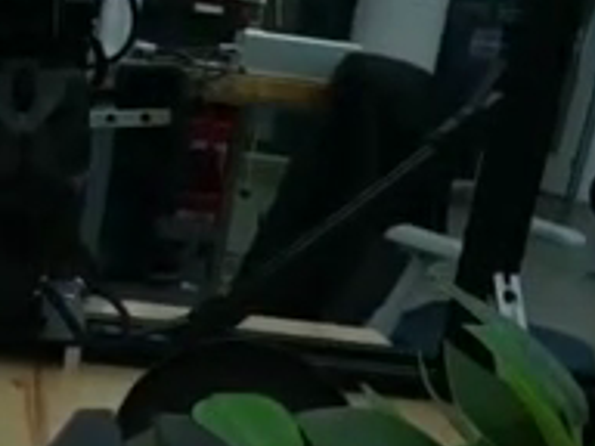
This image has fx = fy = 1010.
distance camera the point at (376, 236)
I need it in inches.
approx. 32.8 inches
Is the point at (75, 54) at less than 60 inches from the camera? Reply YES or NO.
YES
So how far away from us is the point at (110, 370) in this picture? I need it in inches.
approx. 30.0 inches
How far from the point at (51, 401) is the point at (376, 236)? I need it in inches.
approx. 11.8 inches
